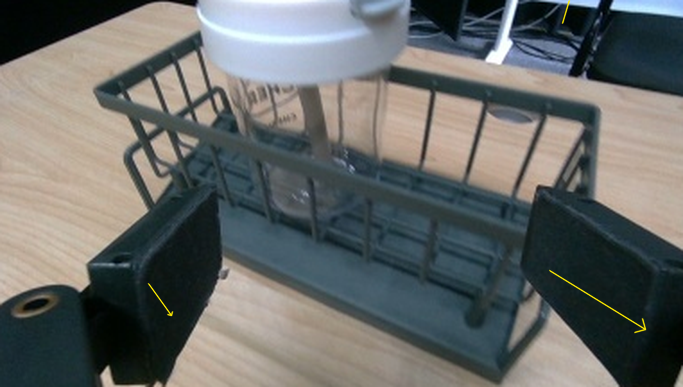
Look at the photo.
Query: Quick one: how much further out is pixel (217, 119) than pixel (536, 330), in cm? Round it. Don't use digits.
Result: Thirteen centimetres.
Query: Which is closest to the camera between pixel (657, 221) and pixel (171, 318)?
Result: Pixel (171, 318).
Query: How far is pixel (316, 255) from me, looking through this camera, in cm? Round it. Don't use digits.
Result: Twenty-two centimetres.
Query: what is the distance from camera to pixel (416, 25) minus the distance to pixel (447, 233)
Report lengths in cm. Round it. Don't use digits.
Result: One hundred seventy-one centimetres.
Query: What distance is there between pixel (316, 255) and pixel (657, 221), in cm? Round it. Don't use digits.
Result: Twenty-three centimetres.
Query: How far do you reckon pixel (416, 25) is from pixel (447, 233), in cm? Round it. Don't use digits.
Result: One hundred ninety-four centimetres.
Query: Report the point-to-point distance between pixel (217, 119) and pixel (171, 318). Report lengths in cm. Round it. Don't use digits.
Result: Twenty-four centimetres.
